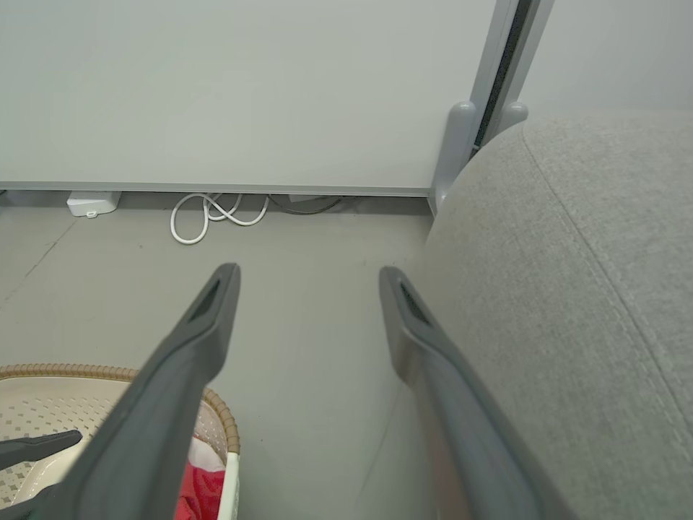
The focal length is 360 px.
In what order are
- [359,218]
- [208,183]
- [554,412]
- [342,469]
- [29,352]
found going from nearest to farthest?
1. [554,412]
2. [342,469]
3. [29,352]
4. [208,183]
5. [359,218]

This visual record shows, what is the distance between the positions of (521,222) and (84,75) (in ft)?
2.116

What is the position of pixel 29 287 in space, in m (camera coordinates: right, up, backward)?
(-0.554, -0.049, -0.554)

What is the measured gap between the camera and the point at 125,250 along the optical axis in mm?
629

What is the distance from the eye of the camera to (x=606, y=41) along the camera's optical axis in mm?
498

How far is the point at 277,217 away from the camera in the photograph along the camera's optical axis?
2.357 feet

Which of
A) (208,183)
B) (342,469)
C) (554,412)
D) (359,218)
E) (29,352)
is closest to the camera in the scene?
(554,412)

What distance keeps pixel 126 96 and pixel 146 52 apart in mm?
86

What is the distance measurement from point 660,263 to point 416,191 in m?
0.524

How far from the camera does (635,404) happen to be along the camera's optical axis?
0.144 metres

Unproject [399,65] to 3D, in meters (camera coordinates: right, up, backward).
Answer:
(0.076, 0.283, -0.516)

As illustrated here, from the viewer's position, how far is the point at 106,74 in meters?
0.505

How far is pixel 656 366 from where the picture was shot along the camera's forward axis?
0.483ft

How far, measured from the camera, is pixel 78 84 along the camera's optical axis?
512mm

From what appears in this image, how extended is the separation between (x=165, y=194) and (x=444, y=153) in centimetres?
58.8

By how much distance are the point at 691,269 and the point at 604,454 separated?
3.66 inches

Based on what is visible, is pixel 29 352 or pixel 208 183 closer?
pixel 29 352

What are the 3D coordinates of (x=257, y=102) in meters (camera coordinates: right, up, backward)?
(-0.142, 0.250, -0.547)

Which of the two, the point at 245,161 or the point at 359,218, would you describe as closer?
the point at 245,161

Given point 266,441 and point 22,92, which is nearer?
point 266,441

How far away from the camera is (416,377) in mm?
79

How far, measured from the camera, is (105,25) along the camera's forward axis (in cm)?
45.7

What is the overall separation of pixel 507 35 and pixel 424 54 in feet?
0.374
